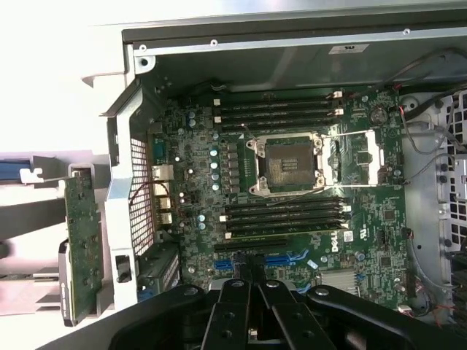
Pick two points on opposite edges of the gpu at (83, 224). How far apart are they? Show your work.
Physical size ≈ 16.5 cm
Edges: (82, 319), (85, 168)
Size in the image = sqrt((85 - 82)^2 + (319 - 168)^2) = 151 px
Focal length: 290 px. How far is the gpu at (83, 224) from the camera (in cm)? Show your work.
Distance = focal length * physical size / size in the image = 290 * 16.5 / 151 = 31.7 cm
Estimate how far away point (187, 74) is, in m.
0.268
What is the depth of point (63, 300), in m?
0.293
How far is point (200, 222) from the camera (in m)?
0.351
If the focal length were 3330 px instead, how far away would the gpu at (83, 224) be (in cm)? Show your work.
Distance = focal length * physical size / size in the image = 3330 * 16.5 / 151 = 363.9 cm
